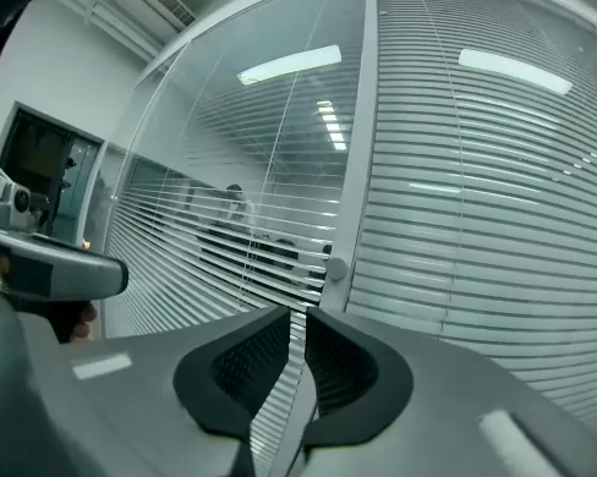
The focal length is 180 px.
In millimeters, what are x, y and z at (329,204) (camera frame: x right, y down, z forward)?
(52, -56, 303)

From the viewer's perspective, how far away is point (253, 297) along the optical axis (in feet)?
1.146

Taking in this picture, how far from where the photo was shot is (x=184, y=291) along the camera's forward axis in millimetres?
433

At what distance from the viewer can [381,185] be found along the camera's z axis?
0.873 feet

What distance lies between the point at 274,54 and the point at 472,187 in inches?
25.07

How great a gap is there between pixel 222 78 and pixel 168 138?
0.318m

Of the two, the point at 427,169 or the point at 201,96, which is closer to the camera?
the point at 427,169

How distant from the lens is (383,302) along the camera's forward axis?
25.0cm

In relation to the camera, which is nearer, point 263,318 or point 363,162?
point 263,318

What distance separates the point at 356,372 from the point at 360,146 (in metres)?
0.294

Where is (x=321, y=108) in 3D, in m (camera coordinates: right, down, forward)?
(0.047, -0.271, 0.330)

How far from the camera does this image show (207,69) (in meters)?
0.575

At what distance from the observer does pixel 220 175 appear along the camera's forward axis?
0.428 meters

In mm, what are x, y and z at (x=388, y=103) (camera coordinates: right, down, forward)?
(164, -243, 264)

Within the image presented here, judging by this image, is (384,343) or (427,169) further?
(427,169)

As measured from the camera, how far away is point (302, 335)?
0.961ft

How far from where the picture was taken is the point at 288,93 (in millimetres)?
372

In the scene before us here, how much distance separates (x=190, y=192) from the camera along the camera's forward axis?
0.471 m

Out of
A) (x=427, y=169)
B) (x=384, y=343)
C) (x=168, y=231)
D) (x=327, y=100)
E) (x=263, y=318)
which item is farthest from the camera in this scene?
(x=168, y=231)

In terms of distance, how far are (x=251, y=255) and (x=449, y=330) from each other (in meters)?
0.360

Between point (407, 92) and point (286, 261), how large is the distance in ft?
1.273

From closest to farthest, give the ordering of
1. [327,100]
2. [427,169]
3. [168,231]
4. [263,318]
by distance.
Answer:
[263,318] → [427,169] → [327,100] → [168,231]

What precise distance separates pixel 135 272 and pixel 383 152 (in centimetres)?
84.4
